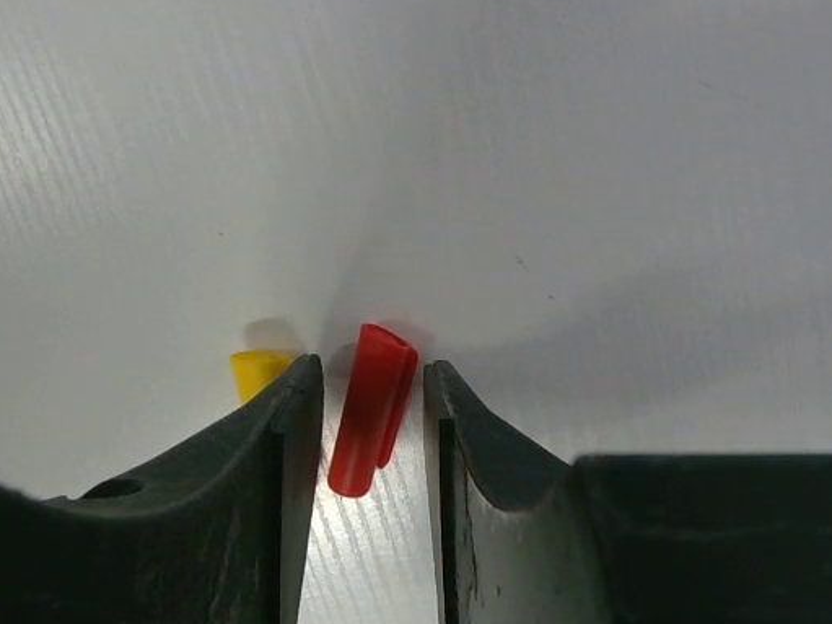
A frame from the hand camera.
[request] I'm wondering whether the red pen cap is less wide than 0.03 m. Return a boolean.
[reply] True
[request] Please, the length of the red pen cap?
[reply] Roughly 0.043 m at its longest.
